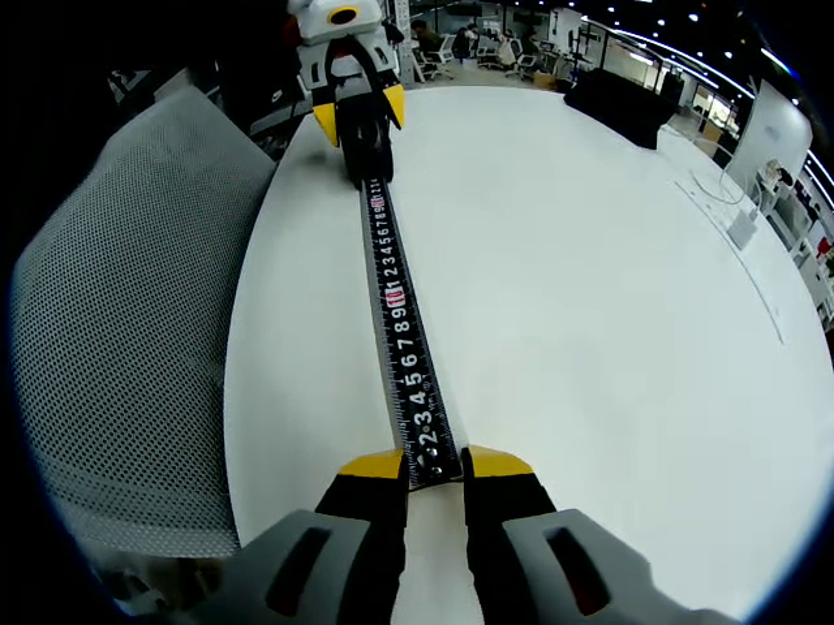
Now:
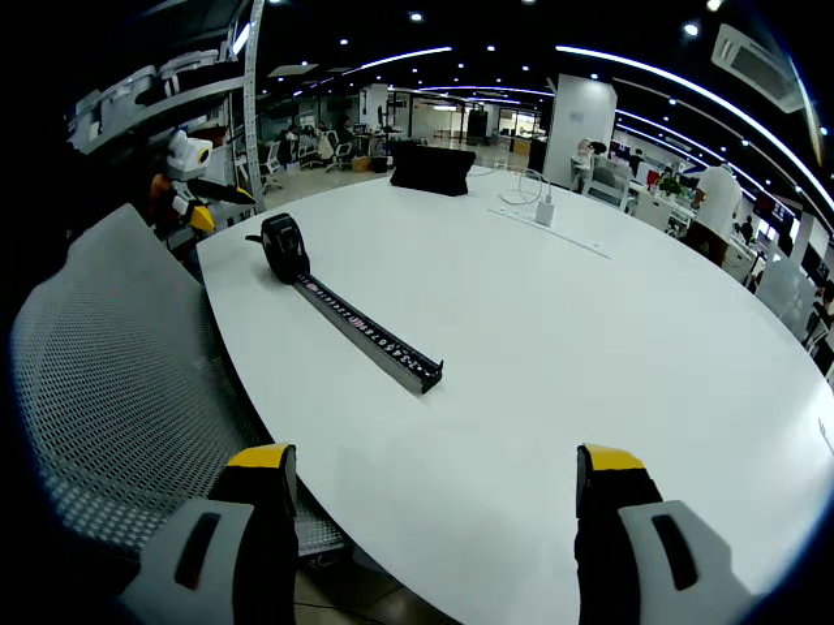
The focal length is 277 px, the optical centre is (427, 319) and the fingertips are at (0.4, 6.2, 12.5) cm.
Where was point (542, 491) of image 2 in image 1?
out of view
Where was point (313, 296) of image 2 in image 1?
[368, 217]
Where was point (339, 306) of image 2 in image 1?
[389, 245]
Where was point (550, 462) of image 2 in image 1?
out of view
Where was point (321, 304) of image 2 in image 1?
[369, 232]
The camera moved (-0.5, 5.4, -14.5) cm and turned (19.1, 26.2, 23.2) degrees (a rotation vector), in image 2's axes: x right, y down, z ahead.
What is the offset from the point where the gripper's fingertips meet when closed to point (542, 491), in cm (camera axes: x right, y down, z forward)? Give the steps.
In image 1: out of view, so can't triangulate
Depth by eye ≈ 15.8 cm
Right of the camera ≈ 8.2 cm
Down from the camera ≈ 12.3 cm
Offset = (right, down, depth) - fingertips = (8.2, 12.3, 15.8) - (0.4, 6.2, 12.5) = (7.8, 6.1, 3.3) cm
Would closing now pinch that exact spot? no
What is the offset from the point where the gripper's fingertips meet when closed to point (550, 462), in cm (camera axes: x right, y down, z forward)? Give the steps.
In image 1: out of view, so can't triangulate
Depth by eye ≈ 17.5 cm
Right of the camera ≈ 9.3 cm
Down from the camera ≈ 10.9 cm
Offset = (right, down, depth) - fingertips = (9.3, 10.9, 17.5) - (0.4, 6.2, 12.5) = (8.9, 4.7, 5.0) cm
Would closing now pinch that exact spot? no
